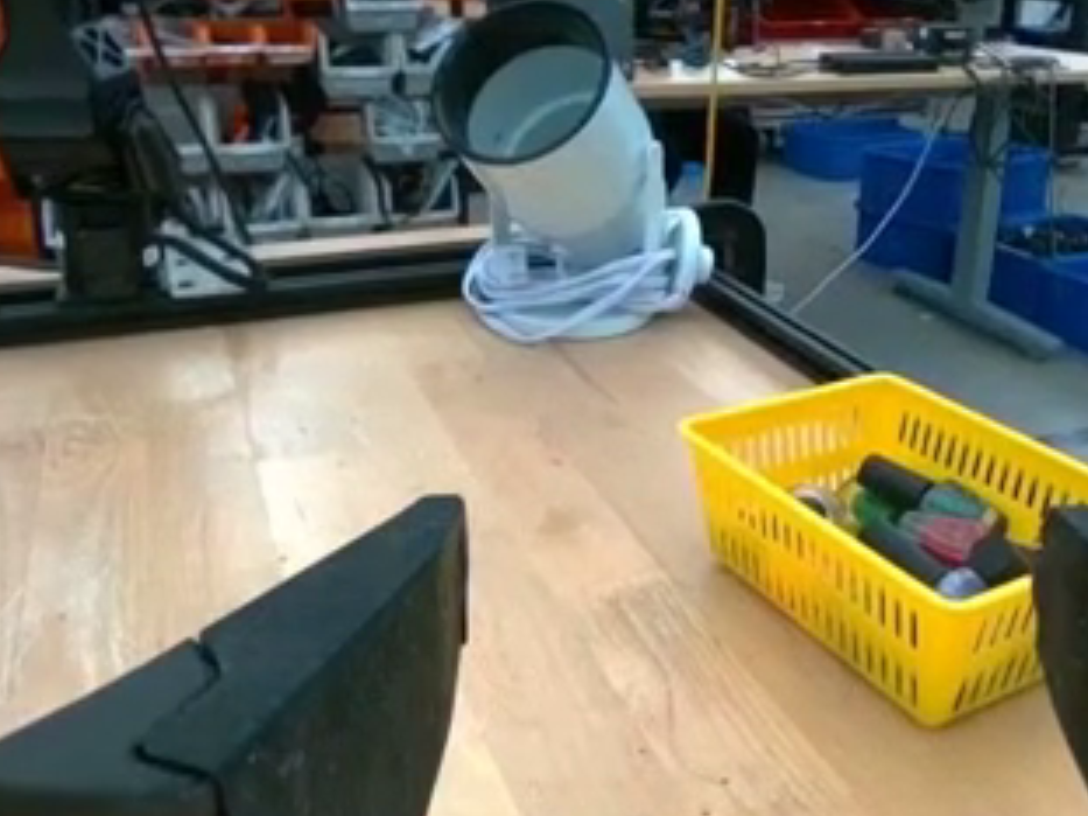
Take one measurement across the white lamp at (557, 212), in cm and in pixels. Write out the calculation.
True span ≈ 20.1 cm
Endpoints: (467, 30), (618, 333)
Span in pixels = √((618 − 467)² + (333 − 30)²) = 339 px
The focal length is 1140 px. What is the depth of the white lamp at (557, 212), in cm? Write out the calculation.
Distance = focal length × true span ÷ span in pixels = 1140 × 20.1 ÷ 339 = 67.6 cm
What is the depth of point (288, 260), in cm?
77.0
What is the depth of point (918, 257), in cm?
335.6
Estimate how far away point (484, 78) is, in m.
0.678
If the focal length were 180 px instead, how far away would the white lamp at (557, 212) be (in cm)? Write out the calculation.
Distance = focal length × true span ÷ span in pixels = 180 × 20.1 ÷ 339 = 10.7 cm
